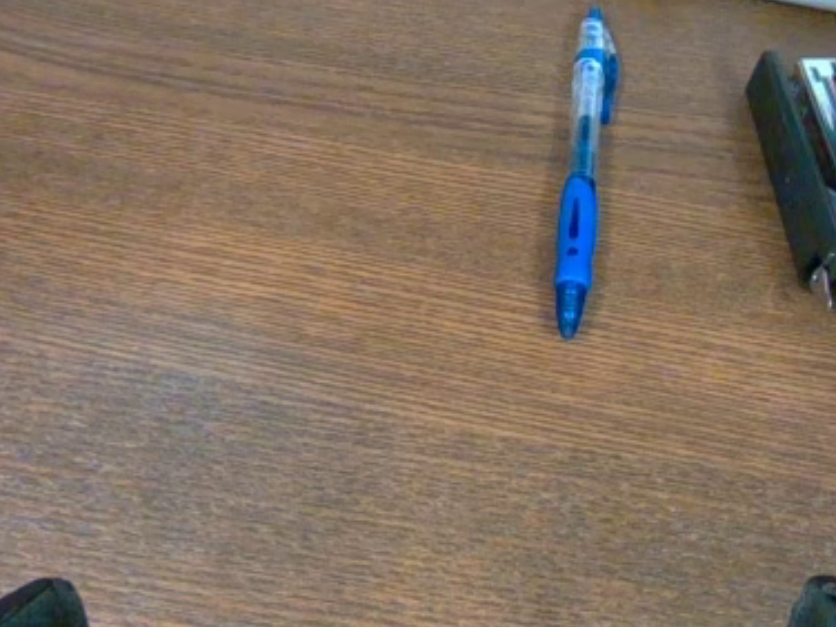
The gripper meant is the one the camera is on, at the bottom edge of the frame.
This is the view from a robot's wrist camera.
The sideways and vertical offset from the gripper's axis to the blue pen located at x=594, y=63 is 5.3cm right and 5.3cm up.
